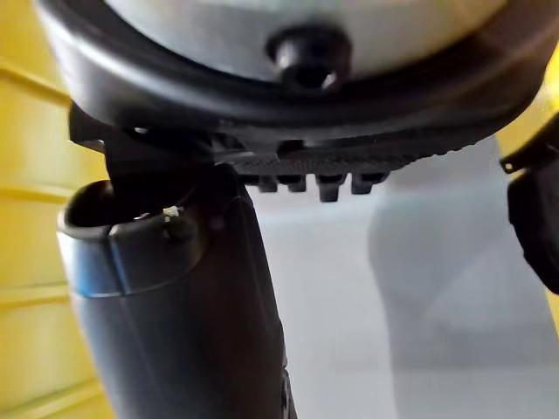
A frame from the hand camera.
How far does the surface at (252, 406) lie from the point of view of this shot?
The surface at (252, 406) sits 8.0 centimetres from the camera.
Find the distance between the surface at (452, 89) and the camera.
In camera coordinates, the surface at (452, 89) has a depth of 5.7 centimetres.
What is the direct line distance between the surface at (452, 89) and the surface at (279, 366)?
In the real scene, the surface at (452, 89) and the surface at (279, 366) are separated by 9.5 centimetres, point to point.
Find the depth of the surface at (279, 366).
The distance from the camera to the surface at (279, 366) comes out to 9.2 centimetres.
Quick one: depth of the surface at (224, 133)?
The distance between the lens and the surface at (224, 133) is 6.6 centimetres.
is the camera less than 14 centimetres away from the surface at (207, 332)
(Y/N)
Y
